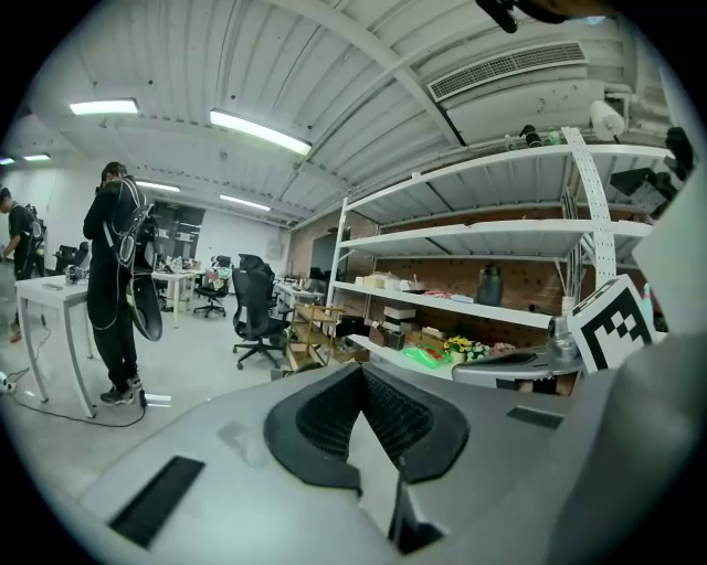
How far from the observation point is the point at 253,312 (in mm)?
1490

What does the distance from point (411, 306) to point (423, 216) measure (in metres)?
0.966

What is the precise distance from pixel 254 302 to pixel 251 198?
3.488m

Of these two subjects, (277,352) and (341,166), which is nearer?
(277,352)

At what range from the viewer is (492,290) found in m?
0.739

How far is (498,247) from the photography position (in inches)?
37.43

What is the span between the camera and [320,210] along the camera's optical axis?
12.886 ft

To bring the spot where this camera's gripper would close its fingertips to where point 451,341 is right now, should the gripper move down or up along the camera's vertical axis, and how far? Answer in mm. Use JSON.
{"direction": "down", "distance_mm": 361}

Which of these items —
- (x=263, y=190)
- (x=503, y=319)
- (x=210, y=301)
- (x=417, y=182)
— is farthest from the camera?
(x=263, y=190)

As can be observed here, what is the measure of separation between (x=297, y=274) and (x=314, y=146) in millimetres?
3379

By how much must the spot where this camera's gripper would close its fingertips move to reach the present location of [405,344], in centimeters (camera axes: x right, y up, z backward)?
(38.8, -46.9, -118.3)

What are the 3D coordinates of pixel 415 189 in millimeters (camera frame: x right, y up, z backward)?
(456, 721, -1176)

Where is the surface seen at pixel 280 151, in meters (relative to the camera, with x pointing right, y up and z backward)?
(-1.163, 1.951, -2.013)

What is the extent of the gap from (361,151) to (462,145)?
1340 mm

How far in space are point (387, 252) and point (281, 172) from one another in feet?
8.754

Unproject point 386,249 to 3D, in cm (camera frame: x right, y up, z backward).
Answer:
(28.7, 31.6, -165.5)

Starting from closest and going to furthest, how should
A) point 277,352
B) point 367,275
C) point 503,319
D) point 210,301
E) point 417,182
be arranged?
point 503,319
point 417,182
point 277,352
point 367,275
point 210,301

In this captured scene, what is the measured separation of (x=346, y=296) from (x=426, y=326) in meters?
1.415

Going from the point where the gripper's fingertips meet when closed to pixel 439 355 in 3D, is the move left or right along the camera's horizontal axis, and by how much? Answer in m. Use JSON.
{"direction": "right", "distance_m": 0.526}

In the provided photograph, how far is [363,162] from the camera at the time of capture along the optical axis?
7.494 feet

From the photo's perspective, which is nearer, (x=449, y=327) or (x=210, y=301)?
(x=449, y=327)

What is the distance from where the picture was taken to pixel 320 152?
2137 mm

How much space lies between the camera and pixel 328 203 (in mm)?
3811

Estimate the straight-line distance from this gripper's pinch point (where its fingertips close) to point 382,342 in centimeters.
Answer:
113.3

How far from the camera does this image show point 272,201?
3773 millimetres

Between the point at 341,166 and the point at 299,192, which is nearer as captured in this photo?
the point at 341,166

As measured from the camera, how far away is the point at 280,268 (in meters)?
5.308
